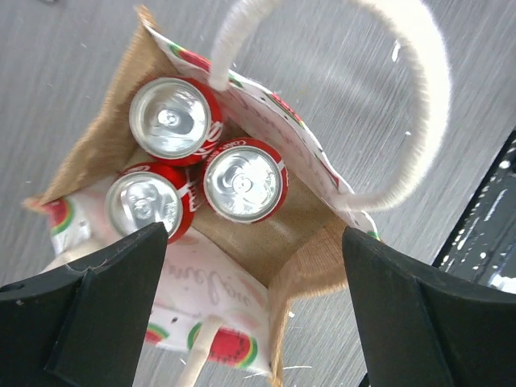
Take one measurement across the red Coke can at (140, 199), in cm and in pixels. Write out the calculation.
True size: about 6.3 cm
Endpoints: (107, 194), (196, 208)
Apparent size = sqrt((196 - 107)^2 + (208 - 194)^2) = 90 px
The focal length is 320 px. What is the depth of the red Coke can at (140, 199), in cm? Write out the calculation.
Depth = focal length * true size / apparent size = 320 * 6.3 / 90 = 22.4 cm
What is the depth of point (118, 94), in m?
0.187
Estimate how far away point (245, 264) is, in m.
0.347
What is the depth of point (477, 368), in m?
0.063
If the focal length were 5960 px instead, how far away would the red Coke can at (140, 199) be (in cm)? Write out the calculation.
Depth = focal length * true size / apparent size = 5960 * 6.3 / 90 = 417.2 cm
